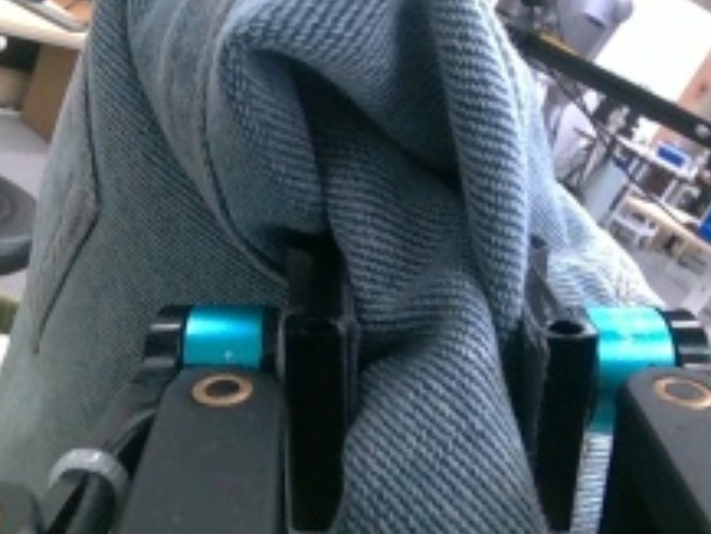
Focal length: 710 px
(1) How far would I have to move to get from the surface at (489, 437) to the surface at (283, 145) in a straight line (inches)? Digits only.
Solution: 1.6
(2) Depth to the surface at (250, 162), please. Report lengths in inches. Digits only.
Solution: 3.4
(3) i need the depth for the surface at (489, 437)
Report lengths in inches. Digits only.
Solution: 3.1
